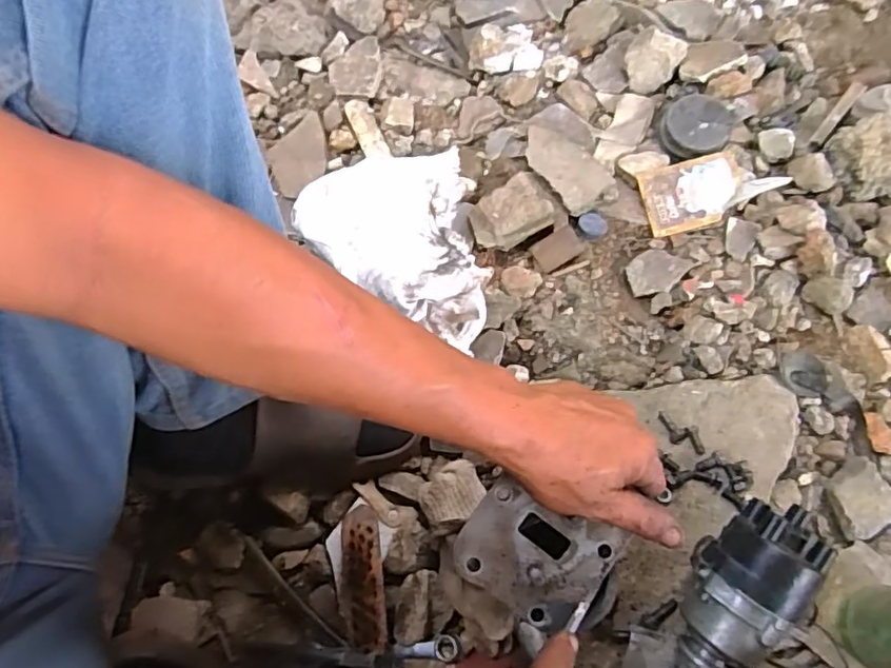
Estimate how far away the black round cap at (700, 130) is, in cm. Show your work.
Endpoints: (656, 125), (734, 125)
True size ≈ 8.3 cm
Apparent size = 734 - 656 = 78 px
Focal length ≈ 610 px
Distance from the camera = focal length * true size / apparent size = 610 * 8.3 / 78 = 64.9 cm
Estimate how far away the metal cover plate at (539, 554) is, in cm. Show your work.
Endpoints: (472, 514), (607, 582)
True size ≈ 9.8 cm
Apparent size = sqrt((607 - 472)^2 + (582 - 514)^2) = 151 px
Distance from the camera = focal length * true size / apparent size = 610 * 9.8 / 151 = 39.6 cm
